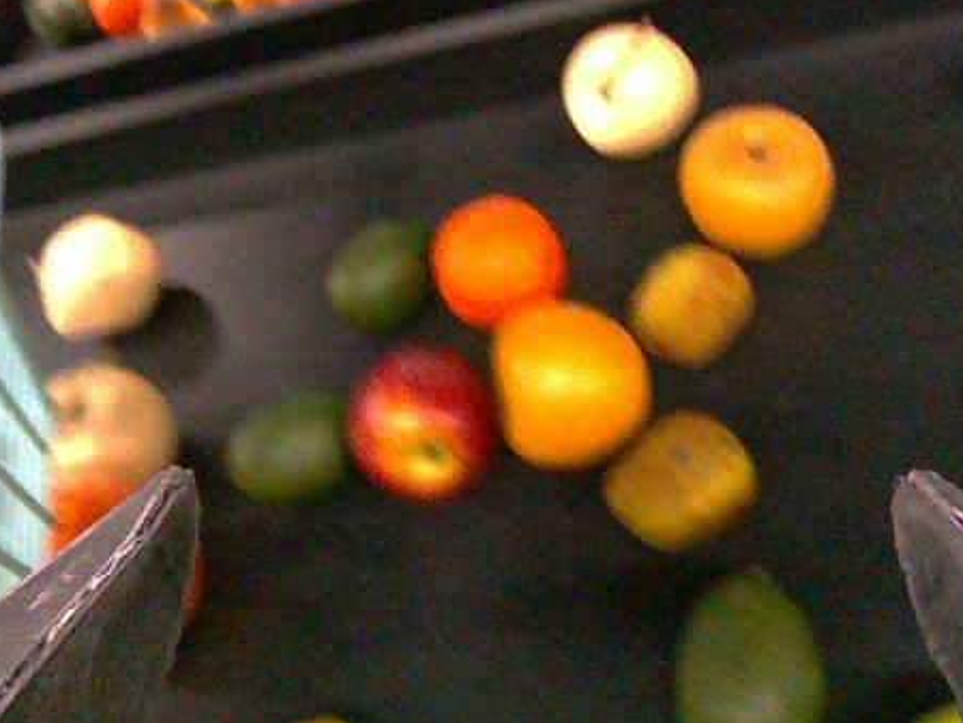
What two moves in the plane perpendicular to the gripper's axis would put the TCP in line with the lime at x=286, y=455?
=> It's 10.8 centimeters left and 22.8 centimeters down in the gripper's frame.
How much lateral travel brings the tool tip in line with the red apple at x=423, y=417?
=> Just about 3.2 centimeters left.
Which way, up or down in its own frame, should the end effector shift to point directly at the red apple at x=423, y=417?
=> Move the gripper down.
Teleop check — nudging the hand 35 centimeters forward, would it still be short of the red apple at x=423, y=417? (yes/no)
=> no
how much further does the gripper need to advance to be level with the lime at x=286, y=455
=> 28.3 centimeters along the approach axis.
